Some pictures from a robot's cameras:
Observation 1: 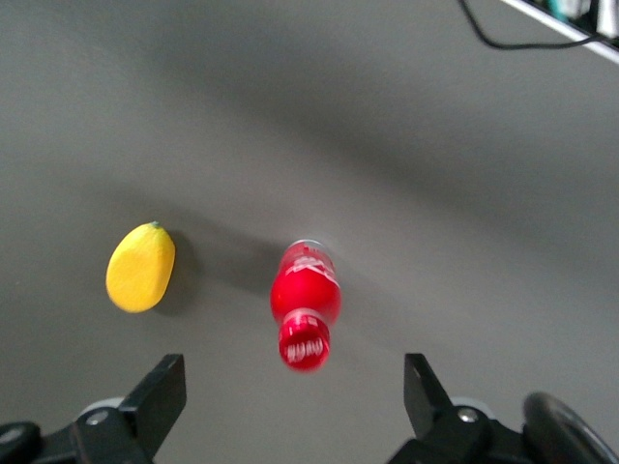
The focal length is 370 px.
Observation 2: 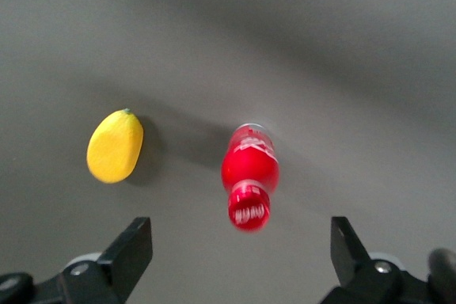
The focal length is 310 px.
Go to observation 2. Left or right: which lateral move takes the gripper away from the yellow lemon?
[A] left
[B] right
B

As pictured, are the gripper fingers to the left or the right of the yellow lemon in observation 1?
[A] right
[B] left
A

